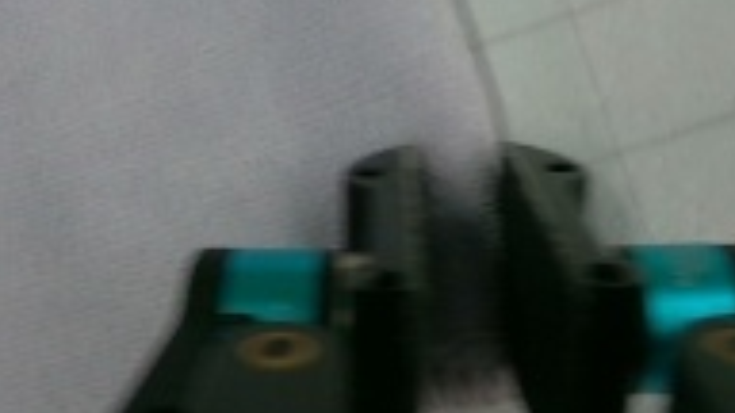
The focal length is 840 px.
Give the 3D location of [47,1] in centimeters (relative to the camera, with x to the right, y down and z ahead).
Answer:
(-5.1, -3.2, 13.1)

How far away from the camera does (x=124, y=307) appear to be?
12.2 centimetres

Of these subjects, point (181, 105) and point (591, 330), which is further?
point (181, 105)

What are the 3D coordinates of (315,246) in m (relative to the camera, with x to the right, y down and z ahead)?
(-0.008, 0.006, 0.127)

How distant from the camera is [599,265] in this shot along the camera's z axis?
0.250ft

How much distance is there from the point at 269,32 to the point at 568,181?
2.22 inches

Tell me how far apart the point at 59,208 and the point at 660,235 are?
90 mm

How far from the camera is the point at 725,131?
0.11m

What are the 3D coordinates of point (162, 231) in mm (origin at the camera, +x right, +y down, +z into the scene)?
(-31, 4, 127)

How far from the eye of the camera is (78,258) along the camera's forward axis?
130 millimetres

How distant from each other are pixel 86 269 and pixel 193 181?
22 mm

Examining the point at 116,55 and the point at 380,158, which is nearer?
the point at 380,158

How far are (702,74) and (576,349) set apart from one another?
5.4 cm

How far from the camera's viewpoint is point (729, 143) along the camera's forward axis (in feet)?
0.36

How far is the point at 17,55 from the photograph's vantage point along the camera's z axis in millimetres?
132

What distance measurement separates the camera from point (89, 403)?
11.3 cm

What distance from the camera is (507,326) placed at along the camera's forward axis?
0.10 meters

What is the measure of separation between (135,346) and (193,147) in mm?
32

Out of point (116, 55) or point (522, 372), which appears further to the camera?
point (116, 55)

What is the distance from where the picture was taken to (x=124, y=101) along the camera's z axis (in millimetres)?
129

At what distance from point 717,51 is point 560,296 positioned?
0.05m
